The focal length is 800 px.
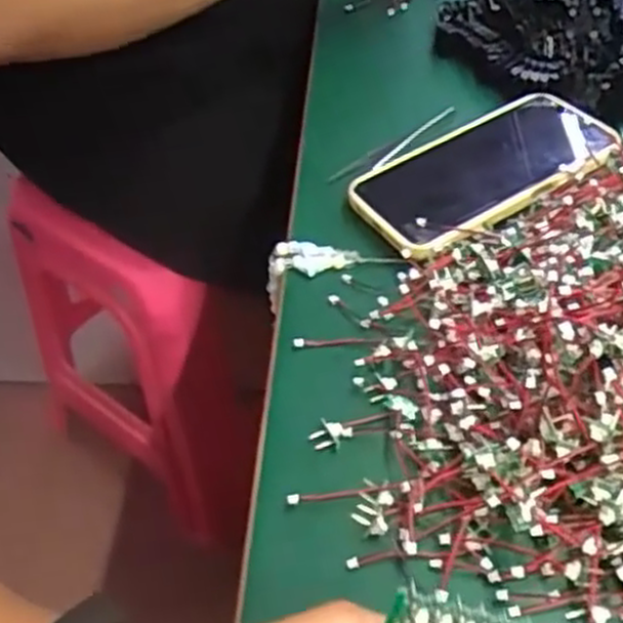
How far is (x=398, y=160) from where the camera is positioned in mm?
524

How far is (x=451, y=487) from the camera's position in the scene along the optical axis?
0.377 m

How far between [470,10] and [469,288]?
292 millimetres

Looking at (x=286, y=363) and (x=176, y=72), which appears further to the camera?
(x=176, y=72)

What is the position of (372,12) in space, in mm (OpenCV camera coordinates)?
(53, -258, 681)

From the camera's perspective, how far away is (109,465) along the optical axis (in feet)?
4.100

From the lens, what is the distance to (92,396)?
1.139 meters

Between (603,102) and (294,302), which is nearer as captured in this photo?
(294,302)

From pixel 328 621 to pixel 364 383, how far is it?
6.32 inches

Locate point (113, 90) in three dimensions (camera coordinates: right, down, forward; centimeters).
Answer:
(-25.4, -28.3, 101.5)

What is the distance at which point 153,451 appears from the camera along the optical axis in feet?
3.624

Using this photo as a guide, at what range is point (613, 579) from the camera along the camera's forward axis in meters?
0.342

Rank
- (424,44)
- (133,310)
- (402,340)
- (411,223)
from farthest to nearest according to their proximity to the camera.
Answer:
(133,310) > (424,44) > (411,223) > (402,340)

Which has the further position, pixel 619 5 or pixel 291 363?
pixel 619 5

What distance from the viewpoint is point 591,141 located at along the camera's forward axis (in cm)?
51.1

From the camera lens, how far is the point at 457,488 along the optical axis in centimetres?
37.7

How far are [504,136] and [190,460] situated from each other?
0.714m

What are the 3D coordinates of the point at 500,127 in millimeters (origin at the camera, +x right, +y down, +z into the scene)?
(128, -125, 540)

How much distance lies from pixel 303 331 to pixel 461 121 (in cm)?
20.1

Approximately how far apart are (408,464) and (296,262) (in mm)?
151

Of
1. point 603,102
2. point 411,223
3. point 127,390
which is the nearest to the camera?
point 411,223

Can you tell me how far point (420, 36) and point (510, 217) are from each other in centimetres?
23.1

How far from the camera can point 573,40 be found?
56.5 centimetres
